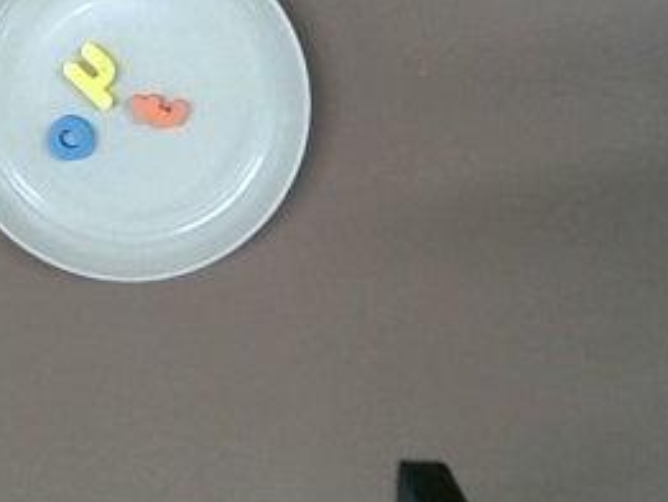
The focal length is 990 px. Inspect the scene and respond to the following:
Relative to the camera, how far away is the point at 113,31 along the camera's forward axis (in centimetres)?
52.4

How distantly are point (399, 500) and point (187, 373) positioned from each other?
459 mm

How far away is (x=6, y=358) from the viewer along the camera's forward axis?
58.8cm

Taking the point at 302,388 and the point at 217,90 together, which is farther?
the point at 302,388

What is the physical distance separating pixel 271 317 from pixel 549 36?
0.225 meters

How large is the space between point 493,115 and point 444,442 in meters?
0.202

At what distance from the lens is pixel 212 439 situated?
0.618 metres

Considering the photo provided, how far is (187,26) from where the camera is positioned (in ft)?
1.731

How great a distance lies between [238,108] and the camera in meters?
0.545

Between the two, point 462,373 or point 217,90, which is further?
point 462,373

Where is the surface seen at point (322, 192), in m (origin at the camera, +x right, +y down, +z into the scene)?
(-0.008, -0.034, 0.573)

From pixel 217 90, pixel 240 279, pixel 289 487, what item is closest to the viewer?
pixel 217 90

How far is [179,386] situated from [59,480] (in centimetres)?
10.0

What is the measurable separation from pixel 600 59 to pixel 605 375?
190 millimetres

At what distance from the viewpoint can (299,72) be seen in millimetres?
526

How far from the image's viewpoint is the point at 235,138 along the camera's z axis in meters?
0.551

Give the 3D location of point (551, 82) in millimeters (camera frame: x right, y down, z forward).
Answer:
(120, -95, 566)

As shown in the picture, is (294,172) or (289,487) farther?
(289,487)

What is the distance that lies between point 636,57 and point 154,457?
1.203 feet

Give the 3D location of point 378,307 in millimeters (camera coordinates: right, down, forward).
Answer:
(24, 32, 599)

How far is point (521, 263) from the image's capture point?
1.967ft

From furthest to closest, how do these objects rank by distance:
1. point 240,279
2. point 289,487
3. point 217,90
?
point 289,487 > point 240,279 > point 217,90

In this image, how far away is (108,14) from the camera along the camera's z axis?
52.0cm
